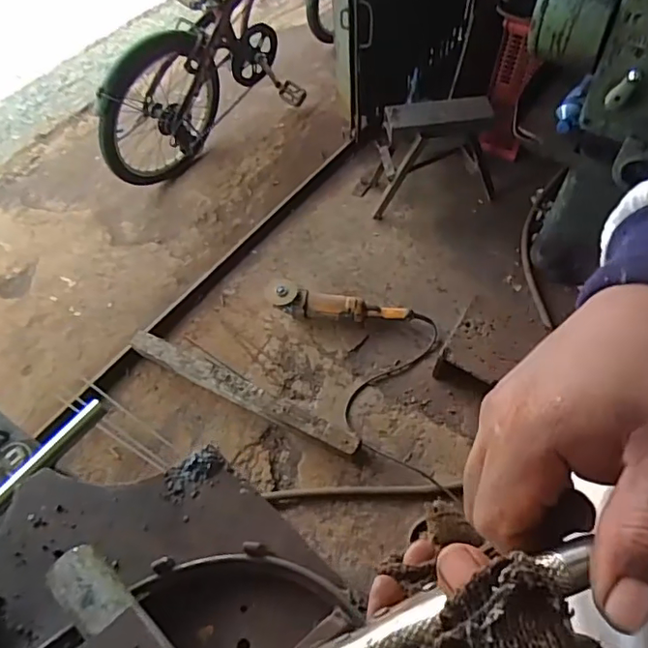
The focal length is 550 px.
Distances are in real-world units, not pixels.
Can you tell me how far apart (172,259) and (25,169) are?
1.098 m

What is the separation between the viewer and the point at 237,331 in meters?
1.441

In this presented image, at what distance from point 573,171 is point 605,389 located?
1.208 meters

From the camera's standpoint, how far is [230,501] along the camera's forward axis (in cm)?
39.7

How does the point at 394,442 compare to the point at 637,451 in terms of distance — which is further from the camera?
the point at 394,442

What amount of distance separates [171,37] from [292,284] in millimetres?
779

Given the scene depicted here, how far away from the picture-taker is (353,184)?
5.452ft

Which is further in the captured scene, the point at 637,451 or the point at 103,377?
the point at 103,377

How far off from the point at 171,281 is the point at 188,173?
0.480 meters

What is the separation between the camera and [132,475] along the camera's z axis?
1.281 metres

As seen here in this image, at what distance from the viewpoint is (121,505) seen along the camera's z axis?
407mm

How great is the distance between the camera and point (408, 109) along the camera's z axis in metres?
1.393

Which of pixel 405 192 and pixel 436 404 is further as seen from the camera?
pixel 405 192

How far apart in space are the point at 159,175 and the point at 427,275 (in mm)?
965

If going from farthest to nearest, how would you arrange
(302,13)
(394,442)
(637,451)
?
(302,13)
(394,442)
(637,451)

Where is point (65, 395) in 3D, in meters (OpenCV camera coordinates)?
(-0.635, 0.174, 1.377)

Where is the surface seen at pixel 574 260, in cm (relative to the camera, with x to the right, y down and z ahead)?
(63.2, -16.1, 138.0)

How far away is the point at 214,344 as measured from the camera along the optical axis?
56.49 inches

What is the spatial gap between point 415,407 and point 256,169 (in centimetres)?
93.7

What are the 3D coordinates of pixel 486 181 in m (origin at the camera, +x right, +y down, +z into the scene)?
(0.461, -0.404, 1.541)

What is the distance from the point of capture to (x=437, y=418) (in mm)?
1275

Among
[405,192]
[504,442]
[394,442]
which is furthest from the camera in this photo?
[405,192]

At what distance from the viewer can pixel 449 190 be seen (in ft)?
5.248
